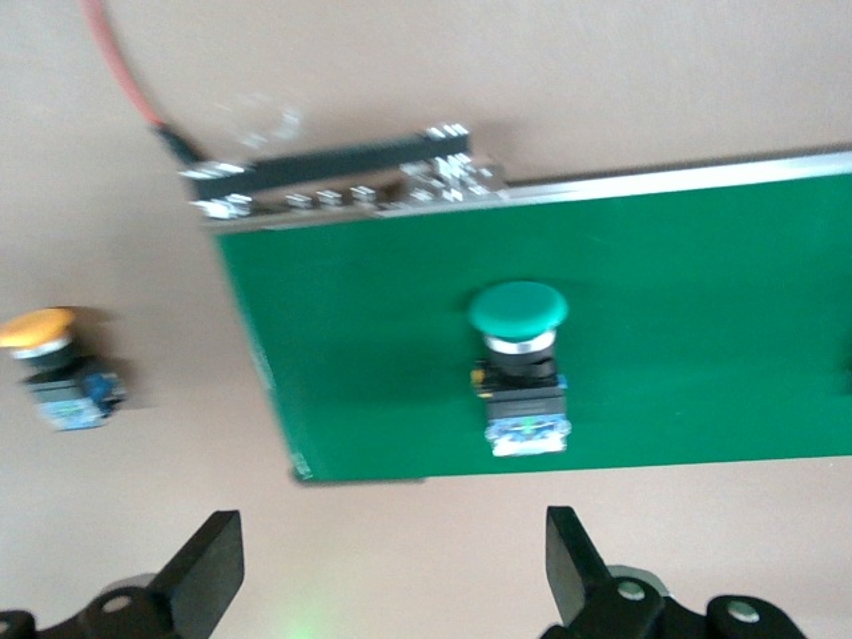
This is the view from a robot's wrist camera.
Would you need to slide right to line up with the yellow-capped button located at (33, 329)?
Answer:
no
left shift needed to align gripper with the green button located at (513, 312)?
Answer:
no
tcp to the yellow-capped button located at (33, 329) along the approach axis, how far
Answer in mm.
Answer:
149 mm
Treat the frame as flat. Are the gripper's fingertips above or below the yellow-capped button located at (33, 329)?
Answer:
below
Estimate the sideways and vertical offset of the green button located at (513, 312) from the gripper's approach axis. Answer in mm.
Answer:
right 46 mm, up 63 mm
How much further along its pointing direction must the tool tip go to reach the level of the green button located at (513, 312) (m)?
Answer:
0.061 m
